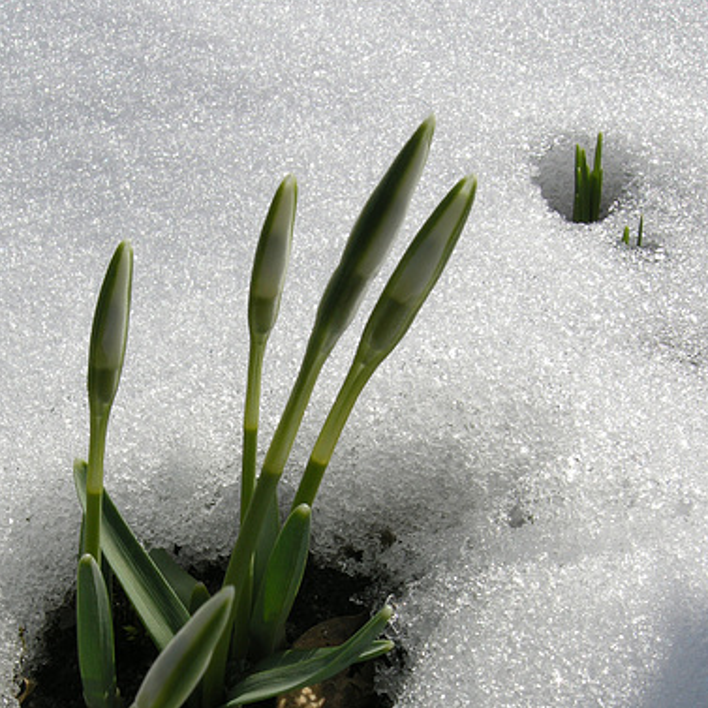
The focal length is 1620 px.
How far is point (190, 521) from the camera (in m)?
0.273
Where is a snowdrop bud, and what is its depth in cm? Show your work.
Location: (370, 239)
Edges: (318, 348), (432, 117)
Size in the image = √((432 - 318)² + (348 - 117)²) = 258 px
Real size ≈ 3.1 cm
Distance from the camera = focal length · real size / size in the image = 1620 · 3.1 / 258 = 19.5 cm
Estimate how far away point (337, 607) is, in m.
0.272
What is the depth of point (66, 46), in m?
0.357
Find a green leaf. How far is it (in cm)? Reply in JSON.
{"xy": [297, 671], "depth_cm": 23.5}
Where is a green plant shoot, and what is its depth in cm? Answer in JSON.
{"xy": [261, 523], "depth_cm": 22.5}
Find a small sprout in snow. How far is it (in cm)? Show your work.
Location: (588, 184)
Edges: (584, 220), (600, 134)
Size in the image = √((600 - 584)² + (220 - 134)²) = 87 px
Real size ≈ 1.7 cm
Distance from the camera = focal length · real size / size in the image = 1620 · 1.7 / 87 = 31.7 cm
